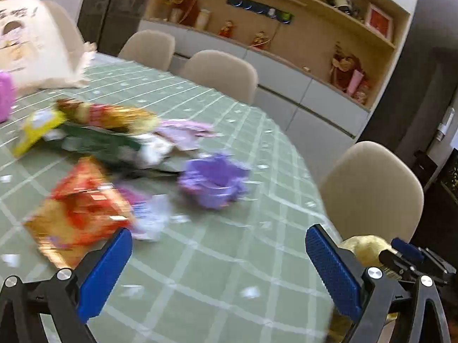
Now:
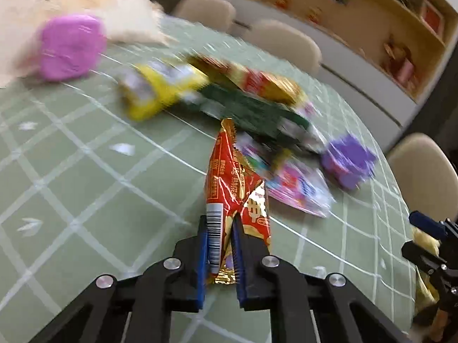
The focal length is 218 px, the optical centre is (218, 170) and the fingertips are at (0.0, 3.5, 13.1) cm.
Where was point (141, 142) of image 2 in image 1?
[17, 173]
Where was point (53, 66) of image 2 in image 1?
out of view
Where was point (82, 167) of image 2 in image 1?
out of view
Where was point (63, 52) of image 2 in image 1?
out of view
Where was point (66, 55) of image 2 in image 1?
out of view
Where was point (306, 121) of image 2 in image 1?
[139, 144]
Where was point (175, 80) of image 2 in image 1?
[40, 123]
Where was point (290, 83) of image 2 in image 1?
[136, 112]
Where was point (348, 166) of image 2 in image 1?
[197, 185]
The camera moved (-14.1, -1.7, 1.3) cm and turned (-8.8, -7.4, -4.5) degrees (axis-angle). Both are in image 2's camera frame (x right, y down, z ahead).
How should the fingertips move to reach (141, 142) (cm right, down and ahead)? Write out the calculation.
Match in image 1: (17, 173)
Lens distortion: too large to triangulate
Depth ≈ 18.5 cm
Right of the camera ≈ -6.8 cm
Down from the camera ≈ -2.5 cm
Offset = (right, down, depth) − fingertips = (-6.8, -2.5, 18.5) − (0.0, 3.5, 13.1) = (-6.8, -6.0, 5.4) cm
Between the fingers? no
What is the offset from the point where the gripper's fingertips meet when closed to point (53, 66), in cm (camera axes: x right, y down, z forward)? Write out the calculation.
Match in image 1: out of view, so can't triangulate
Depth ≈ 17.8 cm
Right of the camera ≈ -19.3 cm
Down from the camera ≈ -12.2 cm
Offset = (right, down, depth) − fingertips = (-19.3, -12.2, 17.8) − (0.0, 3.5, 13.1) = (-19.3, -15.7, 4.7) cm
Between the fingers? no
